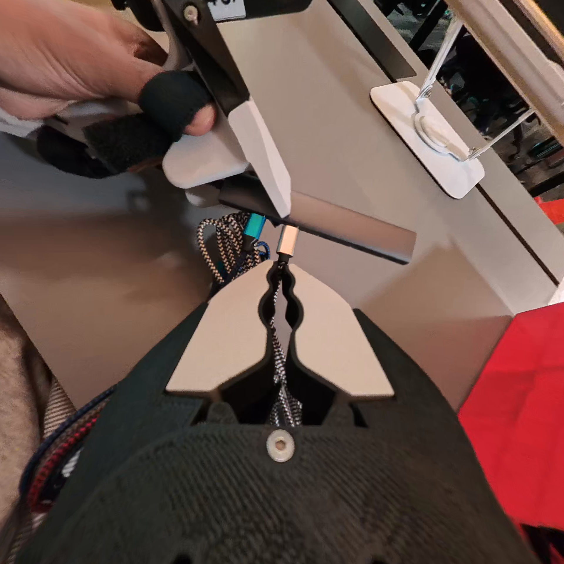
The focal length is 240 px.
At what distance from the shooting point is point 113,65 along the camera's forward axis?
11.0cm

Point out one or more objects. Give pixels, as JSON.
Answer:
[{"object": "braided cable", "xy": [279, 351]}]

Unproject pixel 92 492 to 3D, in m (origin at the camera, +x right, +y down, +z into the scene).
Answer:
(-0.037, 0.041, 0.046)

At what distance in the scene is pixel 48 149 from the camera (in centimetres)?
14.1

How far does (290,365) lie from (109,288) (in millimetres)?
145

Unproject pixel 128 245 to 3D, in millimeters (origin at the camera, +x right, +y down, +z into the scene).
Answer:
(-111, -27, 171)

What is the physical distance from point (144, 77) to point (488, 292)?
1.372 feet

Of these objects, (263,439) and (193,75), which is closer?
(263,439)

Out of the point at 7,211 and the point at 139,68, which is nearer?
the point at 139,68

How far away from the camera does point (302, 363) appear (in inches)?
2.87

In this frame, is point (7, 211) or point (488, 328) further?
point (488, 328)

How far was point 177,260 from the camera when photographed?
0.593ft

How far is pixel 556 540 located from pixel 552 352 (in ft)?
0.513

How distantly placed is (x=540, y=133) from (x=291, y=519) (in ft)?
16.651

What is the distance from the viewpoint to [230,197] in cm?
13.8

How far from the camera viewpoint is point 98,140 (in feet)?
0.376

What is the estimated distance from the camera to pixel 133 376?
0.223 ft

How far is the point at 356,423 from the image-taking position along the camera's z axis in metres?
0.061
